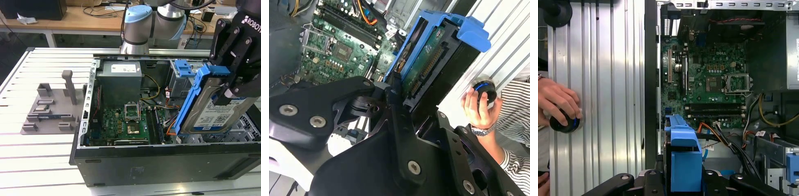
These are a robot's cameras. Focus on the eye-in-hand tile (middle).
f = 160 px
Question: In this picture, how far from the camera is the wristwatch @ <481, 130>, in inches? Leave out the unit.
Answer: 19.8

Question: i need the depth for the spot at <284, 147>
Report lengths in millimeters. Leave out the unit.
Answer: 61

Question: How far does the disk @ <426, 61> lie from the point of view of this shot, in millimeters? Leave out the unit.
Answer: 114

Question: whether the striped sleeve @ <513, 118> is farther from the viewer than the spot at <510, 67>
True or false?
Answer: True.

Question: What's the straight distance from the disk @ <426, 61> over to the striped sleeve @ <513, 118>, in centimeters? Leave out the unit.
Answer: 77.5

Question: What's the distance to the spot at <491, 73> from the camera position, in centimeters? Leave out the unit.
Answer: 45.1

